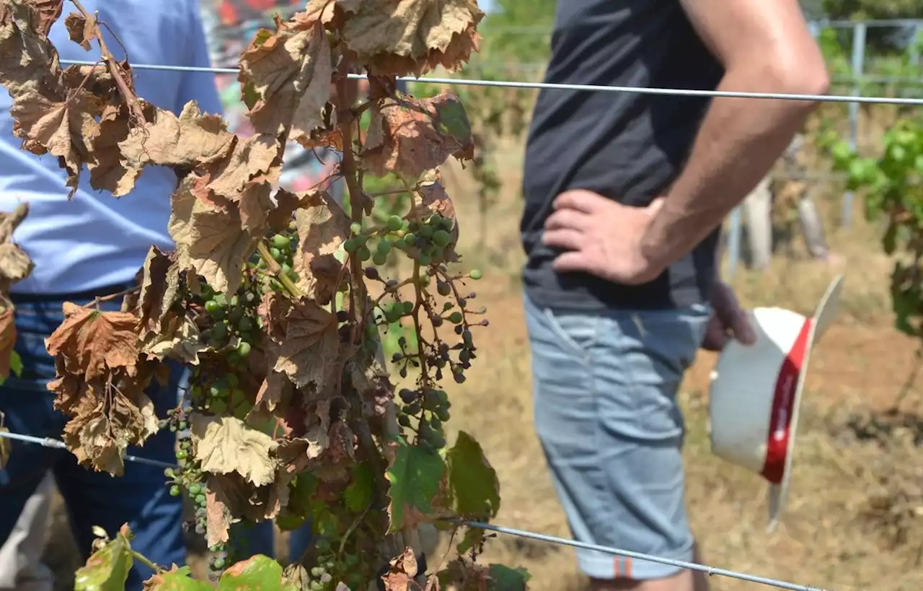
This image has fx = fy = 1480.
Q1. I'm curious how long the white sun hat at pixel <766, 393> is. Report lengths in m.
A1. Best guess, 0.32 metres.

Q2. Would the withered grape leaf at pixel <288, 79> go between two walls 0.2 metres apart? (Y/N)
A2. Y

Q3. Which lies at a shorter distance from the camera: the white sun hat at pixel <766, 393> or the withered grape leaf at pixel <288, 79>?
A3. The withered grape leaf is closest.

